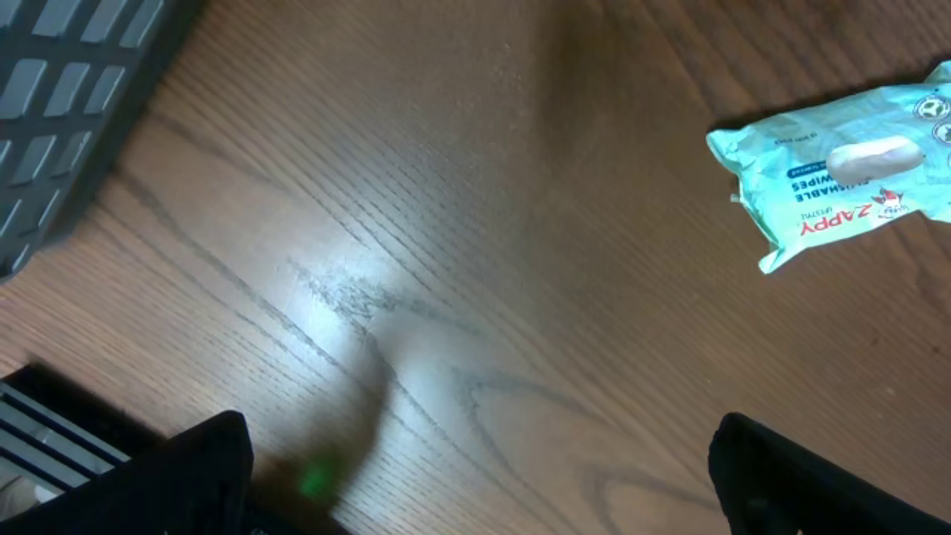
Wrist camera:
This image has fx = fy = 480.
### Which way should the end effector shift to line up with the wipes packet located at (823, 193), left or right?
Right.

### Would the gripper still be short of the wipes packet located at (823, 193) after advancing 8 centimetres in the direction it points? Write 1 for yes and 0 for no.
1

